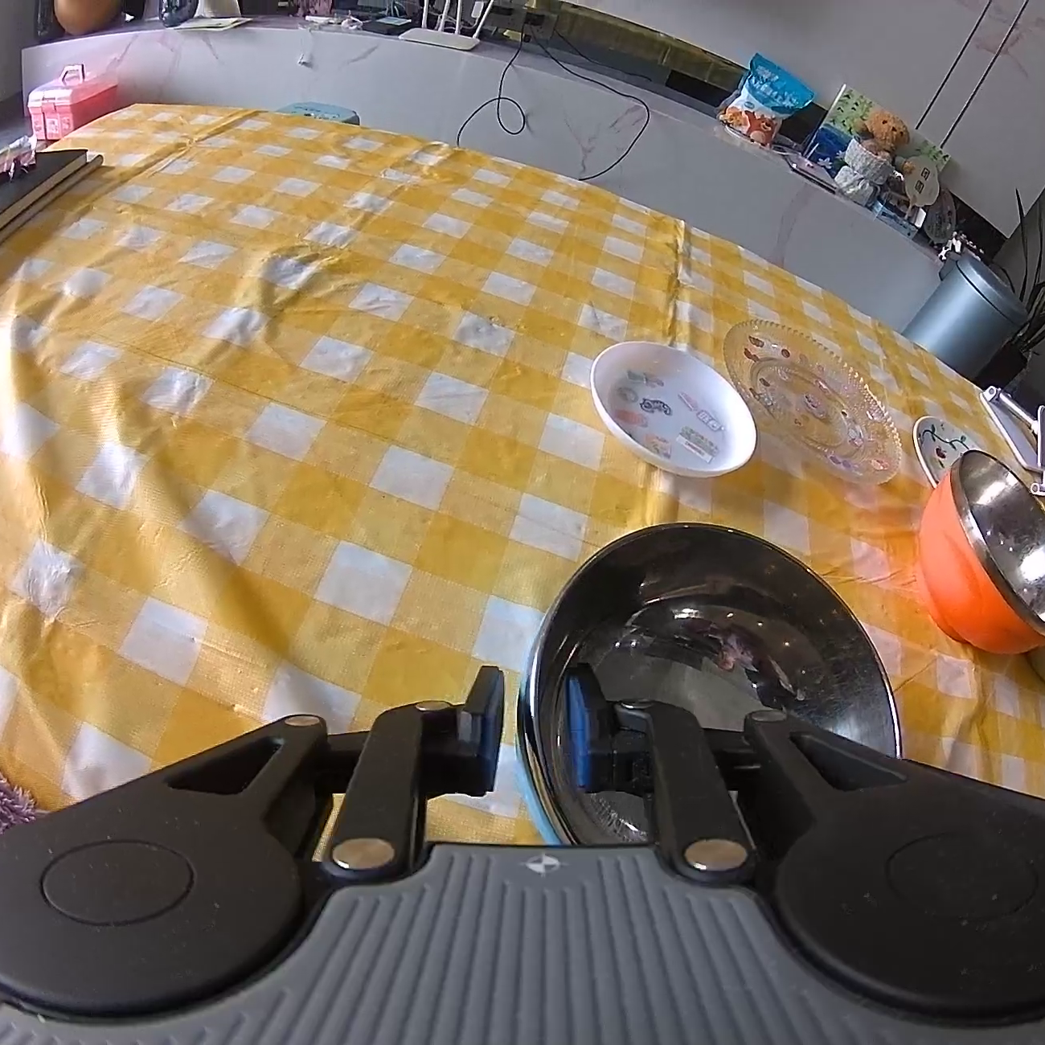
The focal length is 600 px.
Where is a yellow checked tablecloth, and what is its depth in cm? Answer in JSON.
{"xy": [298, 483], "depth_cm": 22.8}
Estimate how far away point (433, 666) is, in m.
0.20
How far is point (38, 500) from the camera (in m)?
0.18
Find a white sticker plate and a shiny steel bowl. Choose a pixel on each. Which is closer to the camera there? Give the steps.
White sticker plate: pixel (672, 407), depth ≈ 31.4 cm
Shiny steel bowl: pixel (716, 628), depth ≈ 19.2 cm
Comparison: 19.2 < 31.4
Answer: shiny steel bowl
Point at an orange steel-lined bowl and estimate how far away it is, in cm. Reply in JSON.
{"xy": [973, 579], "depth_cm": 24.3}
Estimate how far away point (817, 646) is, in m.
0.18
